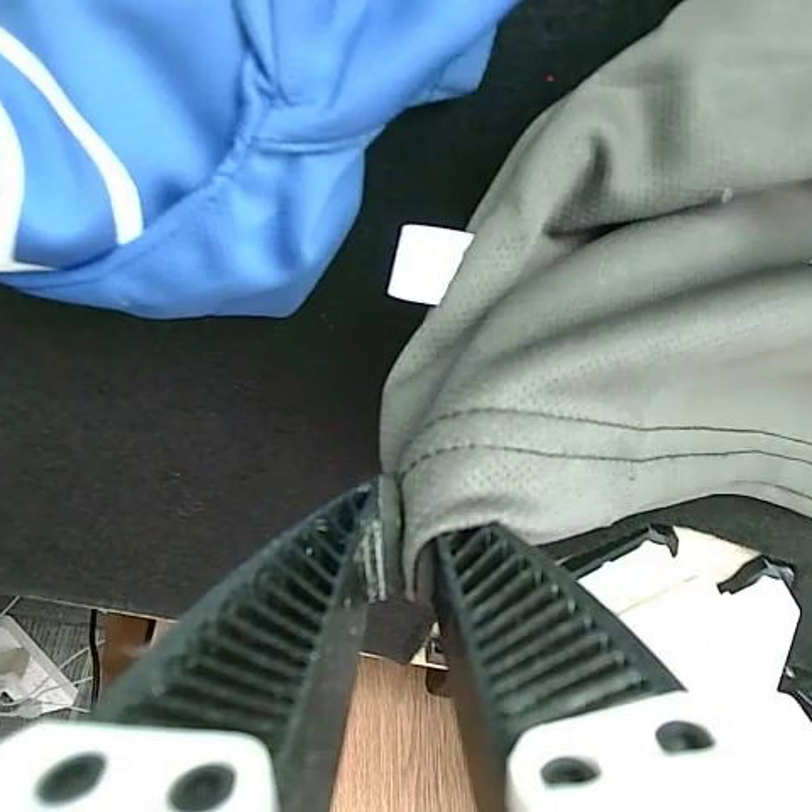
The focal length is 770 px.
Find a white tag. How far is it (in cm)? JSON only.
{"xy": [428, 257], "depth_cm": 20.1}
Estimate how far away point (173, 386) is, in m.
0.215
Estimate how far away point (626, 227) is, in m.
0.173
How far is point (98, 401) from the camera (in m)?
0.216
